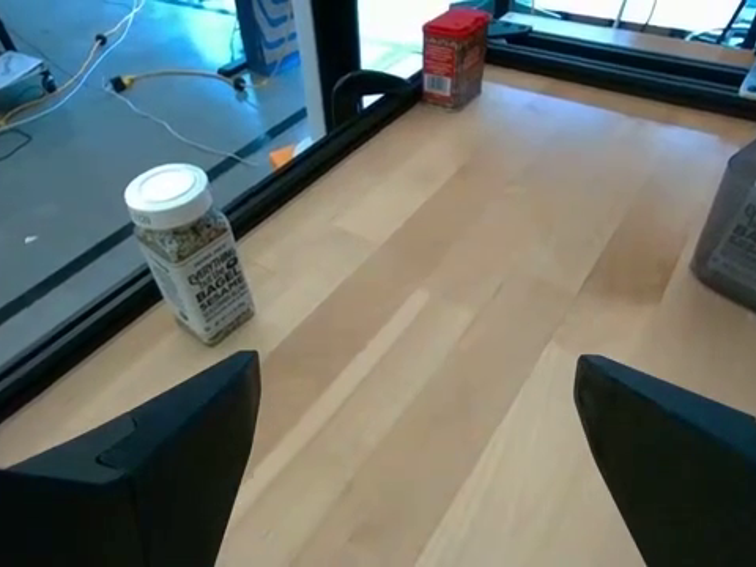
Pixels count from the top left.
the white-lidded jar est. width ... 52 mm
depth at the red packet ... 492 mm
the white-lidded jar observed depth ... 285 mm
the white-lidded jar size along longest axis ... 113 mm
